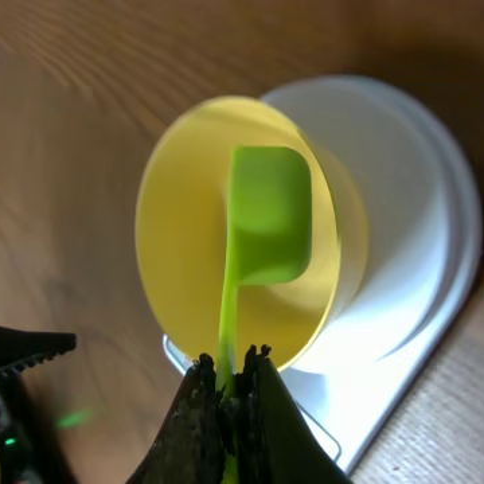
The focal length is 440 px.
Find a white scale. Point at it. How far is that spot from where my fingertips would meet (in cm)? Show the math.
Where the fingertips would meet: pixel (216, 399), depth ≈ 9.5 cm
White scale: pixel (354, 114), depth ≈ 19.2 cm
Ahead = object depth - fingertip depth = 19.2 - 9.5 = 9.7 cm
Right of the fingertips ≈ 6.0 cm
Down from the fingertips ≈ -9.0 cm
Total distance = sqrt(ahead^2 + right^2 + down^2) = sqrt(9.7^2 + 6.0^2 + (-9.0)^2) = 14.5 cm
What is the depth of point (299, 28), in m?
0.25
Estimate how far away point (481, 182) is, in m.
0.19
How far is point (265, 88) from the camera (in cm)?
27.3
